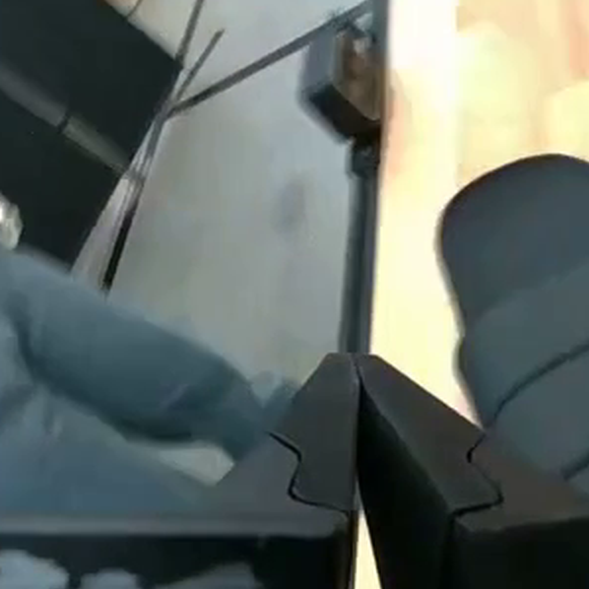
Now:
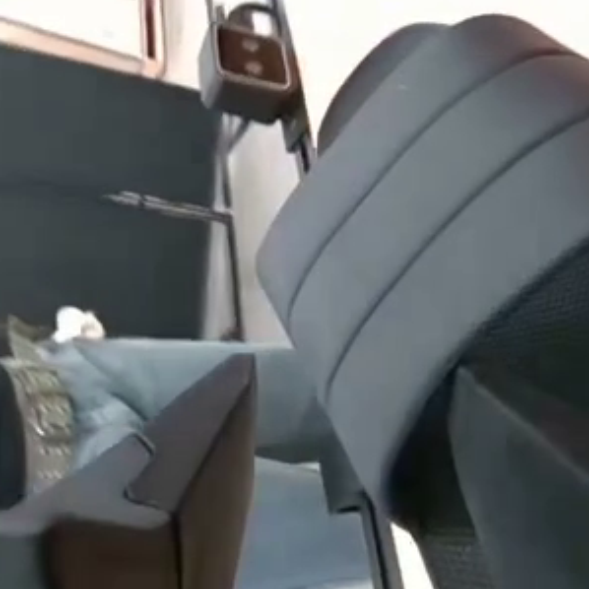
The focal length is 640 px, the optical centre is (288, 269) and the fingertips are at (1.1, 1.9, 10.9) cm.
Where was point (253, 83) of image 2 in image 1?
[354, 104]
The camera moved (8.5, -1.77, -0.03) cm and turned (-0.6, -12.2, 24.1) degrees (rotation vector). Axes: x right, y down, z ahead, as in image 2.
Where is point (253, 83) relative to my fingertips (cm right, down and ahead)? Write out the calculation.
Same point in image 1: (354, 104)
Lens distortion: small
Without the rotation = (354, 104) rotated by (0.6, 12.2, -24.1) degrees = (414, 49)
Parallax in x = 414 - 253 = 161 px
Pixels from centre = 414 - 288 = 126 px
Depth = (focal length × move right - pixels from centre × move ahead) / parallax = (640 × 8.5 - 126 × (-0.03)) / 161 = (5440 - (-3.78)) / 161 = 5443.78 / 161 = 33.8 cm
Right of the camera = (x - centre x) × depth / focal length = (253 - 288) × 33.8 / 640 = -1.8 cm
Down from the camera = (y - centre y) × depth / focal length = (83 - 269) × 33.8 / 640 = -9.8 cm
From the fingertips = (right, down, depth) - fingertips = (-1.8, -9.8, 33.8) - (1.1, 1.9, 10.9) = (-2.9, -11.7, 22.9) cm
Between the fingers? no
